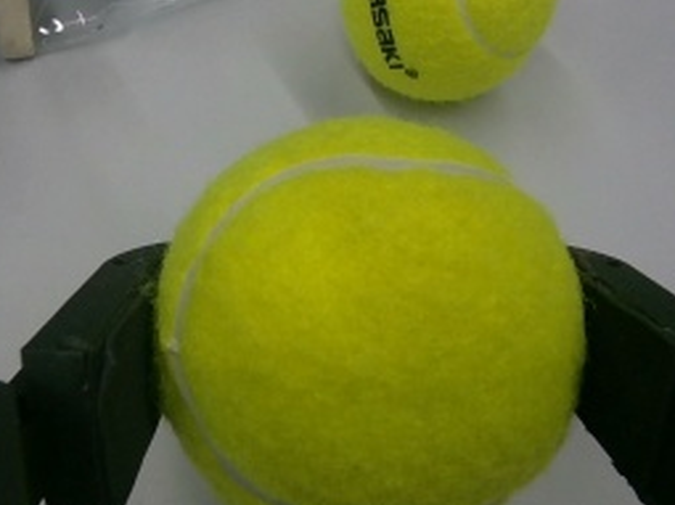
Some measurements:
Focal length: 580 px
Is the gap between the camera and the spot at pixel (168, 202) smaller than 41 cm?
yes
Say the depth of the spot at pixel (165, 56).
About 20.3 cm from the camera.
In this picture, how far from the camera is the spot at pixel (152, 413)?
That's 8.3 cm.
Please tell me the depth of the spot at pixel (168, 405) as seen from the camera.
Its depth is about 8.2 cm.
How far is the spot at pixel (427, 400) from where the picture was taken?
Estimated at 7.1 cm.
Report the depth difference of the spot at pixel (390, 85) with respect to the spot at pixel (258, 490).
Close to 10.9 cm.
